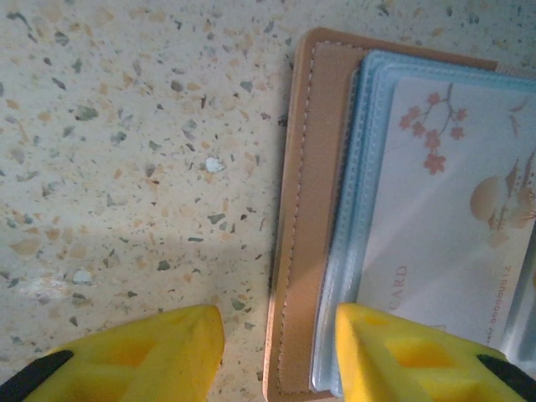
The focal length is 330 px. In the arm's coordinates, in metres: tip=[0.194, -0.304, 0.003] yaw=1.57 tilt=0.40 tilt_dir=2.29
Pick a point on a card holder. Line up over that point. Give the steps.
Card holder: pixel (306, 209)
Where the gripper would land: (272, 320)
Gap right in the picture ~ 0.008 m
Gap up in the picture ~ 0.033 m
Picture right, in the arm's axes = (cos(yaw), sin(yaw)) = (cos(1.57), sin(1.57)) = (0.001, 1.000)
Picture up, in the arm's axes = (-sin(yaw), cos(yaw)) = (-1.000, 0.001)
Move = gap right * picture right + gap up * picture up = 0.008 * (0.001, 1.000) + 0.033 * (-1.000, 0.001) = (-0.033, 0.008) m
New position = tip + move = (0.194, -0.304) + (-0.033, 0.008) = (0.161, -0.296) m
Length of the move = sqrt((-0.033)**2 + 0.008**2) = 0.034 m
Lined up to begin with (within 0.02 m)? 0.034 >= 0.02, so no
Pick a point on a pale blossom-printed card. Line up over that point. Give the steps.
Pale blossom-printed card: pixel (452, 218)
Where the gripper would land: (272, 320)
Gap right in the picture ~ 0.048 m
Gap up in the picture ~ 0.029 m
Picture right, in the arm's axes = (cos(yaw), sin(yaw)) = (cos(1.57), sin(1.57)) = (0.001, 1.000)
Picture up, in the arm's axes = (-sin(yaw), cos(yaw)) = (-1.000, 0.001)
Move = gap right * picture right + gap up * picture up = 0.048 * (0.001, 1.000) + 0.029 * (-1.000, 0.001) = (-0.029, 0.048) m
New position = tip + move = (0.194, -0.304) + (-0.029, 0.048) = (0.165, -0.256) m
Length of the move = sqrt((-0.029)**2 + 0.048**2) = 0.056 m
Lined up to begin with (within 0.02 m)? 0.056 >= 0.02, so no
